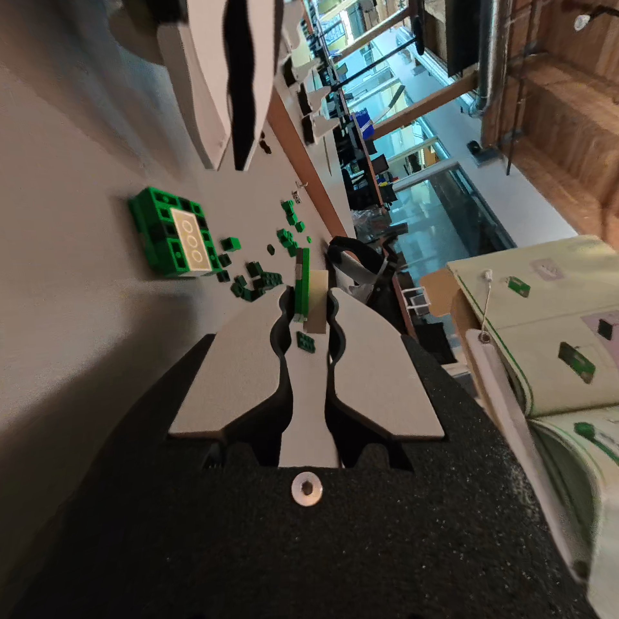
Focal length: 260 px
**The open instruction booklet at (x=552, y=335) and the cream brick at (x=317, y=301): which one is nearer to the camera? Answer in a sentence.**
I'd say the cream brick.

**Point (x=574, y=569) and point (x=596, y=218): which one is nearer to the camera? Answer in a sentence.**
I'd say point (x=574, y=569).

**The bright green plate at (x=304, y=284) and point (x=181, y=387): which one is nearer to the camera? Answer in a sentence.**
I'd say point (x=181, y=387).

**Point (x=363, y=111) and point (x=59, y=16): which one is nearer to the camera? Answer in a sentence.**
I'd say point (x=59, y=16).

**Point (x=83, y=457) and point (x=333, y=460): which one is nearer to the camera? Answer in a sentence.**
I'd say point (x=83, y=457).

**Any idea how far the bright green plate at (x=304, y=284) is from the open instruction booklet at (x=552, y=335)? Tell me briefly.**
28.5 cm

